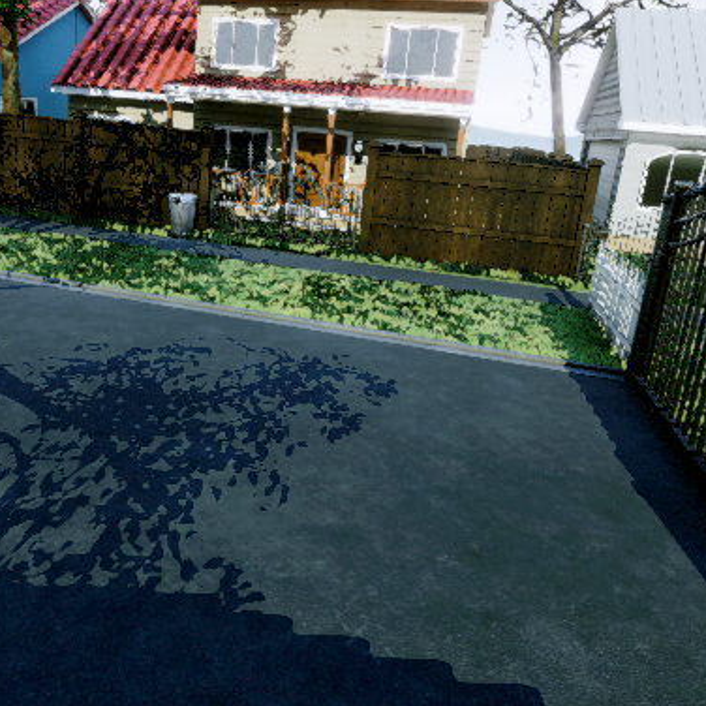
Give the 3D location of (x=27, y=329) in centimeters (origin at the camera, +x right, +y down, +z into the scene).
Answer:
(-434, -32, 761)

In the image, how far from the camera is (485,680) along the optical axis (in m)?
3.72

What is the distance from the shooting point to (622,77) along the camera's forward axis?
1583cm

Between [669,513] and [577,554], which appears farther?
[669,513]

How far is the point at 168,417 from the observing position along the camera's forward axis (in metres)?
5.93

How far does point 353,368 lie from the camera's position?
302 inches

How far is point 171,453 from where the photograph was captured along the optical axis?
17.6ft

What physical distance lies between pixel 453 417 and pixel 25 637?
14.7ft

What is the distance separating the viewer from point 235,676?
11.4 ft

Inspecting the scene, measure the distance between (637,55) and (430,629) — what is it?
1712 cm

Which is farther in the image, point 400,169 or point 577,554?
point 400,169

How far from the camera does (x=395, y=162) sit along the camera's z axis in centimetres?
1266

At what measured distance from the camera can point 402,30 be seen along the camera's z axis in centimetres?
1524

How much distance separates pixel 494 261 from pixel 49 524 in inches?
419

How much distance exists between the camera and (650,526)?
17.5 ft

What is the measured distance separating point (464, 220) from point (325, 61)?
6.75 metres

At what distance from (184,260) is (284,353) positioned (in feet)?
16.1

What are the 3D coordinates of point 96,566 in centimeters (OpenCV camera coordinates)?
(-171, 138, 404)

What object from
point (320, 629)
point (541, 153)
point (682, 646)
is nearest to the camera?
point (320, 629)

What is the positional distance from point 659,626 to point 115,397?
4956mm

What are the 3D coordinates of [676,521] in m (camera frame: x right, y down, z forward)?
(2.61, 1.32, 5.46)

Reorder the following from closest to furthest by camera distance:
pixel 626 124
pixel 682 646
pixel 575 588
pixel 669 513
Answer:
pixel 682 646, pixel 575 588, pixel 669 513, pixel 626 124

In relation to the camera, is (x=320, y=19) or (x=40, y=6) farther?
(x=40, y=6)
